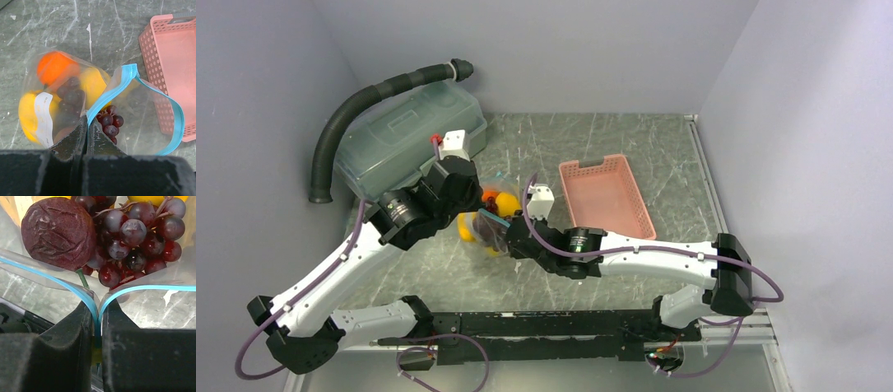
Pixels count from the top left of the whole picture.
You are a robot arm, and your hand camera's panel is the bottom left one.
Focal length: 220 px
<question>Before I do anything, I need to know how wide the dark reddish-purple fruit at x=57, y=232 is.</question>
<answer>5.3 cm</answer>
<question>Along the viewing direction, how far away is the dark reddish-purple fruit at x=57, y=232?</question>
<answer>14.5 cm</answer>
